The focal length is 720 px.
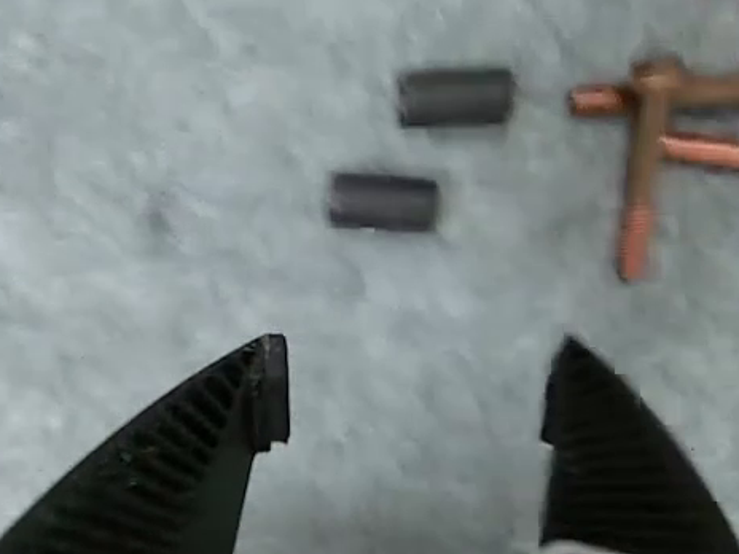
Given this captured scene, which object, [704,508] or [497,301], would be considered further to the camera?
[497,301]

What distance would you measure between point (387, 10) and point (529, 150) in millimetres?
66

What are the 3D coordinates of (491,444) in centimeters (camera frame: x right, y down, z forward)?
(4.4, 6.1, 27.2)

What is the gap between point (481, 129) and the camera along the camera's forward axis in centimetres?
24.0

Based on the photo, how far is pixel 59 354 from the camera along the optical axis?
23.7 centimetres

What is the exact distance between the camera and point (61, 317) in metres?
0.23

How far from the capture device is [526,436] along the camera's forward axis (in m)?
0.27

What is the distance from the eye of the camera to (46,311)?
23.2 cm

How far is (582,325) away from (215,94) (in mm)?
150

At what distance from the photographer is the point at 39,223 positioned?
224 millimetres

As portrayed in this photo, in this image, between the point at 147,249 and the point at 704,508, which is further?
the point at 147,249

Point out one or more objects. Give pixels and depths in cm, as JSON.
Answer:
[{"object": "table", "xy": [18, 104], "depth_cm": 21.4}]

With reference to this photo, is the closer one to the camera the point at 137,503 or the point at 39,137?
the point at 137,503

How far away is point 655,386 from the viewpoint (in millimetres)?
276

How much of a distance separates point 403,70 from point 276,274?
0.258 feet

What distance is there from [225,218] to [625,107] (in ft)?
0.45

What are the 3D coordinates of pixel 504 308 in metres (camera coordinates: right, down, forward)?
(0.047, 0.011, 0.259)

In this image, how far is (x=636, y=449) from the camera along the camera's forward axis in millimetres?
102
